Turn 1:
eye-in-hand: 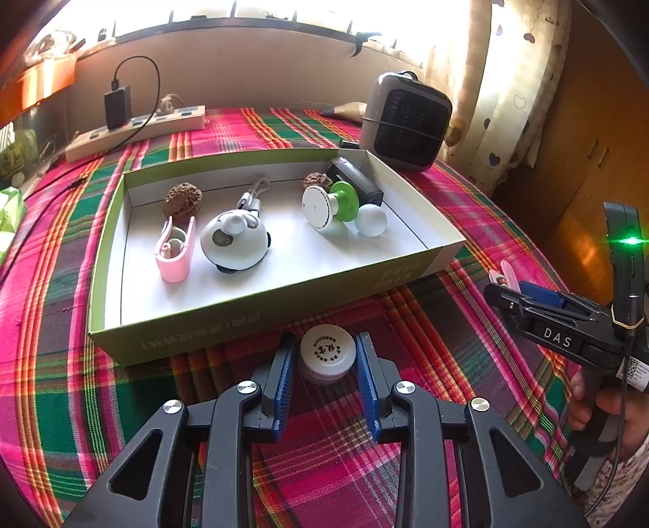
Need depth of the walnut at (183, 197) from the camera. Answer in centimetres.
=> From the viewpoint of this photo, the walnut at (183, 197) is 14.8 centimeters away.
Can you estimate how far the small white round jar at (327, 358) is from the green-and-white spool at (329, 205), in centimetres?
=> The 3D distance between the green-and-white spool at (329, 205) and the small white round jar at (327, 358) comes to 10.5 centimeters.
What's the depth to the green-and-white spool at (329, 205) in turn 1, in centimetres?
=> The range from the camera to the green-and-white spool at (329, 205) in turn 1 is 16.8 centimeters.
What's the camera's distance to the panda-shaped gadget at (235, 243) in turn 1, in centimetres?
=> The distance between the lens and the panda-shaped gadget at (235, 243) in turn 1 is 14.2 centimeters.
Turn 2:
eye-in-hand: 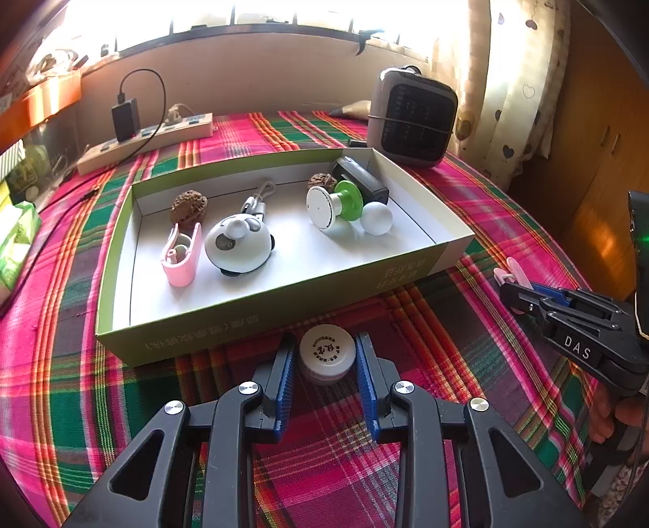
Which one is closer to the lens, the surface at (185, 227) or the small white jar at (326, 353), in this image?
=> Of the surface at (185, 227) and the small white jar at (326, 353), nearest the camera position is the small white jar at (326, 353).
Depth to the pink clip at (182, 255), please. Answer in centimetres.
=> From where the picture was taken, the pink clip at (182, 255) is about 14.5 centimeters away.
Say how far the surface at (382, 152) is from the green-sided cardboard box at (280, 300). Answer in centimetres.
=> The actual distance between the surface at (382, 152) and the green-sided cardboard box at (280, 300) is close to 26.7 centimeters.
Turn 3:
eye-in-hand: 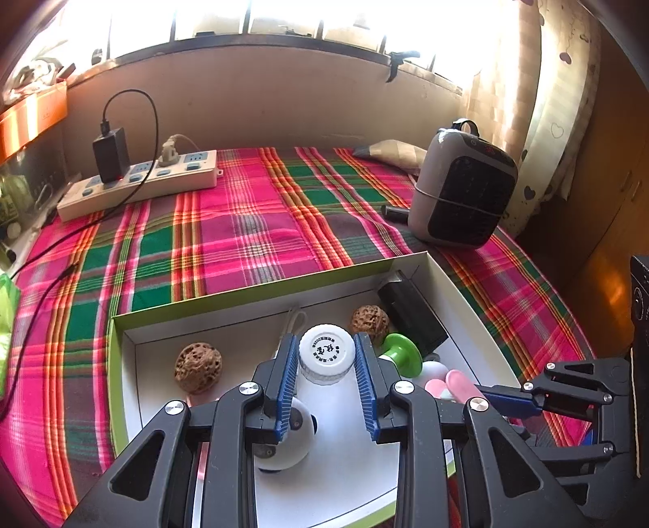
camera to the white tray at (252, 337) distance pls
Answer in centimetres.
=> Relative to the camera, the white tray at (252, 337) sits at a depth of 16.0 centimeters.
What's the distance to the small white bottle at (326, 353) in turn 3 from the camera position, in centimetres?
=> Seen from the camera, the small white bottle at (326, 353) in turn 3 lies at a depth of 11.0 centimeters.
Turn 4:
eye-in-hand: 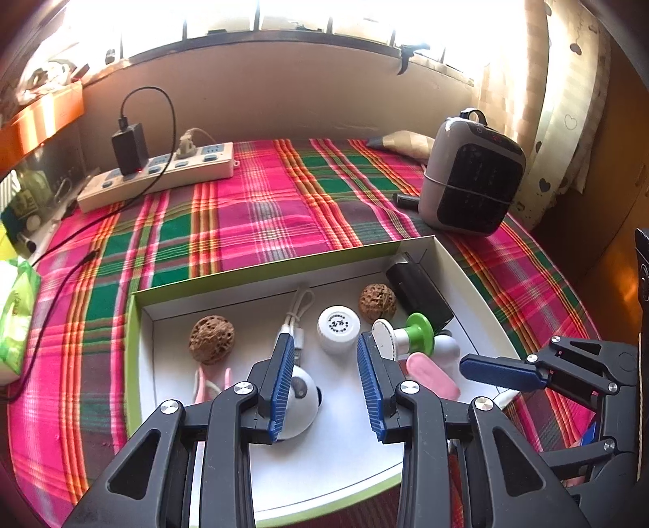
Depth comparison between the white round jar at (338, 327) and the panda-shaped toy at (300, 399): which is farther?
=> As for the white round jar at (338, 327) and the panda-shaped toy at (300, 399), the farther away is the white round jar.
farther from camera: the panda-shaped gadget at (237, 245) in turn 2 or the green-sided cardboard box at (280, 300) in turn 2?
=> Between the panda-shaped gadget at (237, 245) in turn 2 and the green-sided cardboard box at (280, 300) in turn 2, the more distant from the lens is the panda-shaped gadget.
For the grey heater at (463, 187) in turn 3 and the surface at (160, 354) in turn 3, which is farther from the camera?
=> Between the surface at (160, 354) in turn 3 and the grey heater at (463, 187) in turn 3, the one that lies farther from the camera is the grey heater at (463, 187) in turn 3.
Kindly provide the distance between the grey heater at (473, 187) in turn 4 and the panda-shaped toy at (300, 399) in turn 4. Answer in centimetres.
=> From the grey heater at (473, 187) in turn 4 to the panda-shaped toy at (300, 399) in turn 4 it is 24.8 centimeters.
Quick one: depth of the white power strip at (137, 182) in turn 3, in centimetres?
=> The white power strip at (137, 182) in turn 3 appears at a camera distance of 23.0 centimeters.
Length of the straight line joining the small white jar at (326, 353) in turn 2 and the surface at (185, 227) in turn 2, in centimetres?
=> Straight-line distance, the small white jar at (326, 353) in turn 2 to the surface at (185, 227) in turn 2: 13.5 centimeters.
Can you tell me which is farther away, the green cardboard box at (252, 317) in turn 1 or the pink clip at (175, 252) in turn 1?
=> Between the green cardboard box at (252, 317) in turn 1 and the pink clip at (175, 252) in turn 1, the more distant from the lens is the pink clip.
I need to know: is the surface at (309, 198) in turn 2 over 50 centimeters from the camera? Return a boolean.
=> False
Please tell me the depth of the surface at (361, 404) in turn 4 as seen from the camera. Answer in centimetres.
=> The distance between the lens and the surface at (361, 404) in turn 4 is 14.0 centimeters.
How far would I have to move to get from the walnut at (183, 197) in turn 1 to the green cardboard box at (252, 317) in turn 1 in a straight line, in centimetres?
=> The green cardboard box at (252, 317) in turn 1 lies at a distance from the walnut at (183, 197) in turn 1 of about 10.5 centimeters.
